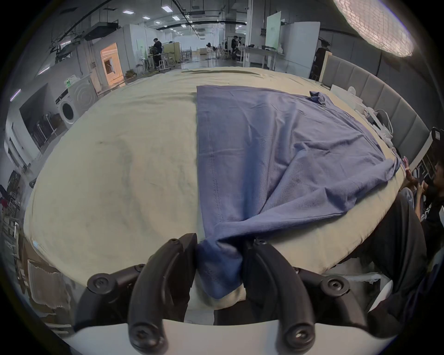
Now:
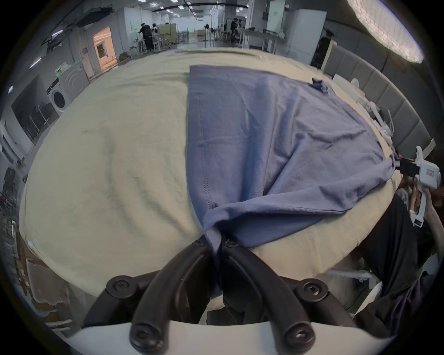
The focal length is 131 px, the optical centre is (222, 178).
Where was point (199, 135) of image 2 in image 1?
[209, 148]
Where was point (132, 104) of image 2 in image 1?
[146, 120]
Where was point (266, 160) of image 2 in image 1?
[267, 168]
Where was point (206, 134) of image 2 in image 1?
[215, 147]
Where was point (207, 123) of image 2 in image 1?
[216, 138]
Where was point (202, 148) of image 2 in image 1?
[212, 159]
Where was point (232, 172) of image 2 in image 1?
[239, 178]
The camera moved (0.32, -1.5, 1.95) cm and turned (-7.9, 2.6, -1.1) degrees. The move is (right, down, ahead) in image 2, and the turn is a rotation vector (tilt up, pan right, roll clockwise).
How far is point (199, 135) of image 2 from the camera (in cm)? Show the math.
In image 1: (209, 148)
Lens distortion: small
With the camera's turn undone = (209, 148) rotated by (7.9, -2.6, 1.1) degrees = (203, 128)
Parallax in y = 128 - 135 = -7 px, too small to triangulate
Estimated depth: about 16.3 cm
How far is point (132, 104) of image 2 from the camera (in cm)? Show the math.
In image 1: (146, 120)
Lens distortion: too large to triangulate
Estimated depth: about 20.5 cm
